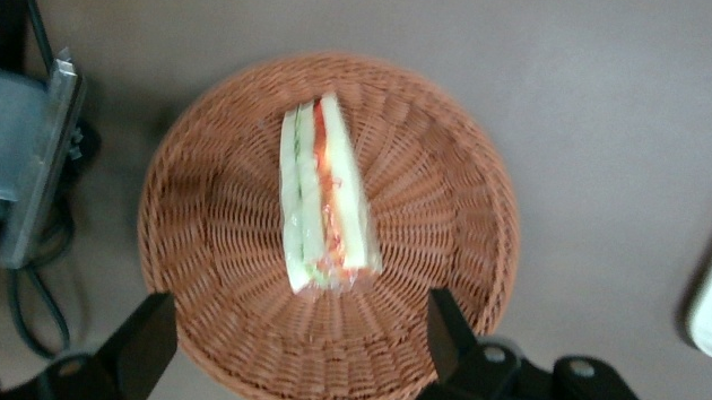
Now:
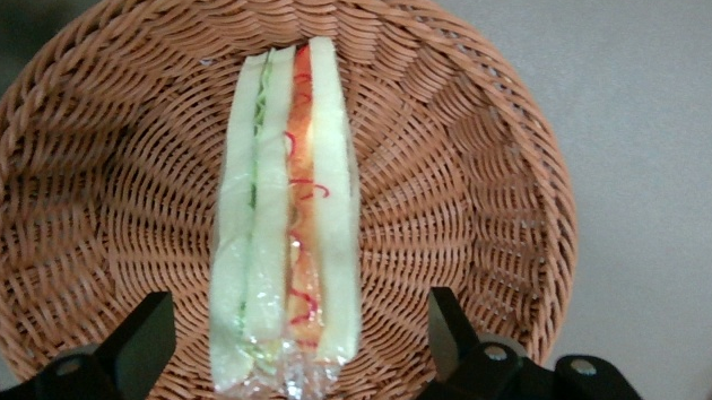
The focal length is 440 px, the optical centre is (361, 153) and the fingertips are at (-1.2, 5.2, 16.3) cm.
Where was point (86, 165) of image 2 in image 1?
[196, 201]
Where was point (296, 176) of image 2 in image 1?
[321, 179]
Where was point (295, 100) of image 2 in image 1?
[316, 136]
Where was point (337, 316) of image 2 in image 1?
[351, 247]
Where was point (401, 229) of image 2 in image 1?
[402, 211]
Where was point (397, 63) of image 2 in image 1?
[377, 105]
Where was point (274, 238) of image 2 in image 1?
[314, 211]
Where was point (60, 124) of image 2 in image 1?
[182, 177]
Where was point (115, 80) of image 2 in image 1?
[210, 146]
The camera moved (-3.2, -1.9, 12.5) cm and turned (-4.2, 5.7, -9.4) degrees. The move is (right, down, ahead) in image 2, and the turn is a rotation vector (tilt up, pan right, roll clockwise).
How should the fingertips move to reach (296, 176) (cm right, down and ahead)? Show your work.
Match in image 1: (321, 179)
Lens distortion: small
Without the rotation = (321, 179) rotated by (4.2, -5.7, 9.4) degrees = (275, 136)
Parallax in y = 136 − 176 = -40 px
Pixels from centre = 136 − 153 = -17 px
Depth = (focal length × move down − pixels from centre × move ahead) ÷ parallax = (440 × (-1.9) − (-17) × 12.5) ÷ (-40) = (-836 − (-212.5)) ÷ (-40) = -623.5 ÷ (-40) = 15.6 cm
Right of the camera = (x − centre x) × depth ÷ focal length = (296 − 361) × 15.6 ÷ 440 = -2.3 cm
Down from the camera = (y − centre y) × depth ÷ focal length = (176 − 153) × 15.6 ÷ 440 = 0.8 cm
Offset = (right, down, depth) − fingertips = (-2.3, 0.8, 15.6) − (-1.2, 5.2, 16.3) = (-1.1, -4.4, -0.7) cm
Between the fingers? no
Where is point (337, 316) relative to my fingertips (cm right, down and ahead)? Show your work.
Match in image 1: (351, 247)
Lens distortion: small
Without the rotation = (351, 247) rotated by (4.2, -5.7, 9.4) degrees = (295, 208)
Parallax in y = 208 − 316 = -108 px
Pixels from centre = 208 − 153 = 55 px
Depth = (focal length × move down − pixels from centre × move ahead) ÷ parallax = (440 × (-1.9) − 55 × 12.5) ÷ (-108) = (-836 − 687.5) ÷ (-108) = -1523.5 ÷ (-108) = 14.1 cm
Right of the camera = (x − centre x) × depth ÷ focal length = (337 − 361) × 14.1 ÷ 440 = -0.8 cm
Down from the camera = (y − centre y) × depth ÷ focal length = (316 − 153) × 14.1 ÷ 440 = 5.2 cm
Offset = (right, down, depth) − fingertips = (-0.8, 5.2, 14.1) − (-1.2, 5.2, 16.3) = (0.4, 0.0, -2.2) cm
Between the fingers? yes
